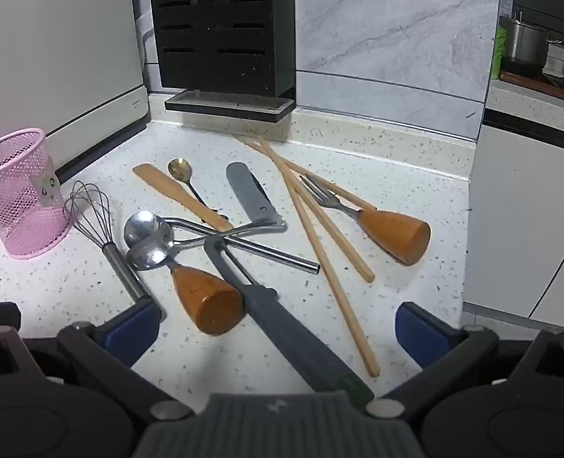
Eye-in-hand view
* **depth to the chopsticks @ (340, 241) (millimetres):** 293
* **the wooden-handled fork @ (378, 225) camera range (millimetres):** 287
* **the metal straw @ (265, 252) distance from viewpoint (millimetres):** 288
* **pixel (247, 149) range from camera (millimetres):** 436
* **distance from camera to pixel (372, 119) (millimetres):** 395
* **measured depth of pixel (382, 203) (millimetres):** 343
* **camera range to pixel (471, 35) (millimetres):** 290
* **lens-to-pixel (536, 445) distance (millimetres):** 41
